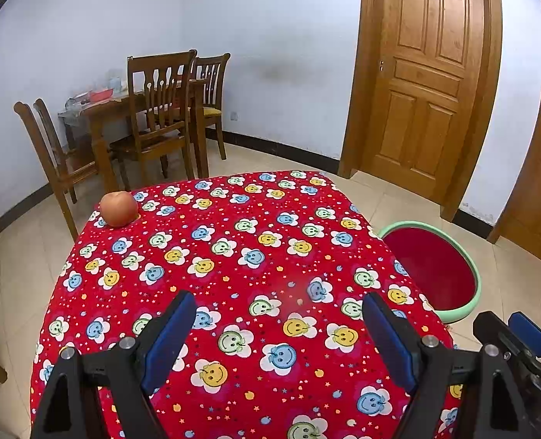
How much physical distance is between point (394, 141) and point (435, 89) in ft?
1.83

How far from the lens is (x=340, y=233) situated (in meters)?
0.38

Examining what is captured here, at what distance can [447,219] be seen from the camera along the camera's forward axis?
1404mm

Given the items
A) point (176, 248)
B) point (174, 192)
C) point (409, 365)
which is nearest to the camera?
point (409, 365)

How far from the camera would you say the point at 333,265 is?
32.4 centimetres

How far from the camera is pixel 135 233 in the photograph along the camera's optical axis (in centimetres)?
36.9

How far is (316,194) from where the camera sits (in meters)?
0.48

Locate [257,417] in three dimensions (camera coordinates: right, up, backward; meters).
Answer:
(-0.014, -0.181, -0.162)

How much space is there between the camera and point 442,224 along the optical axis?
1.37m

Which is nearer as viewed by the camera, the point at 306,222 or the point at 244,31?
the point at 306,222

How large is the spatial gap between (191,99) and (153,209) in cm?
123.0

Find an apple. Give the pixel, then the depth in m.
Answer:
(118,208), 0.365 m

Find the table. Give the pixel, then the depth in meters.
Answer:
(245, 267), 0.320 meters

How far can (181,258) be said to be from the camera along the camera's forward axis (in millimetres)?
329

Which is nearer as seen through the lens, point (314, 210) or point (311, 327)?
point (311, 327)

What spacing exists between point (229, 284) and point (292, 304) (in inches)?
3.33

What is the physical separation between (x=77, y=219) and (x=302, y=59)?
2.04m

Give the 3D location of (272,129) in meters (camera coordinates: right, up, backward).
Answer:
(0.012, 0.795, -1.997)

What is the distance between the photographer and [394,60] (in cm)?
129.4
